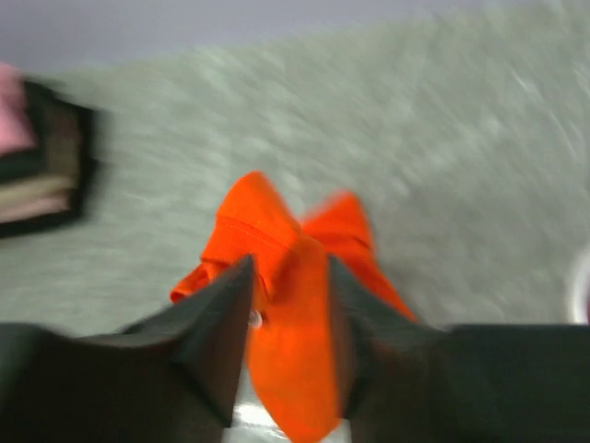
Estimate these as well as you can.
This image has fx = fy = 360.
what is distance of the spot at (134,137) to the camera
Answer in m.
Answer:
0.628 metres
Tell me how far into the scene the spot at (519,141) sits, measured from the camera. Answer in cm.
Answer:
45.0 centimetres
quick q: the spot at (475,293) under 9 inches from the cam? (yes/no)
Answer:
No
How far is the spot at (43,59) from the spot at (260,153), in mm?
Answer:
521 millimetres
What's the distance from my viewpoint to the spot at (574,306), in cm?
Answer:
31.4 centimetres
